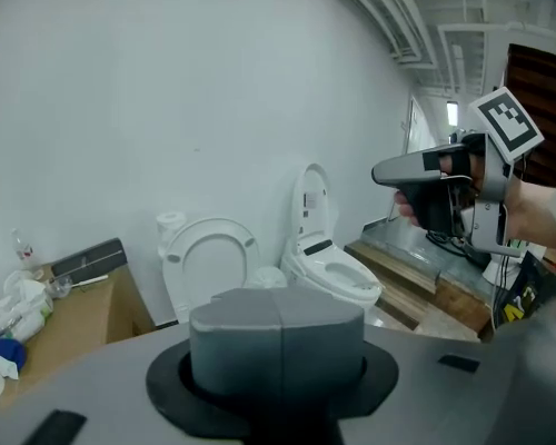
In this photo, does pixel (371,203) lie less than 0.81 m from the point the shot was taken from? No.
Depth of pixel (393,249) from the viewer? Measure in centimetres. 166.9 cm.
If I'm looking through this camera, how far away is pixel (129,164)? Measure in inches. 20.4 in.
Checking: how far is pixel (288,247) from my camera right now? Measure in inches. 42.9 in.
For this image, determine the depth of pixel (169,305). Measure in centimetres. 79.9 cm.
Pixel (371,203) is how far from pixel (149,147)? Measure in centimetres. 218.3 cm.
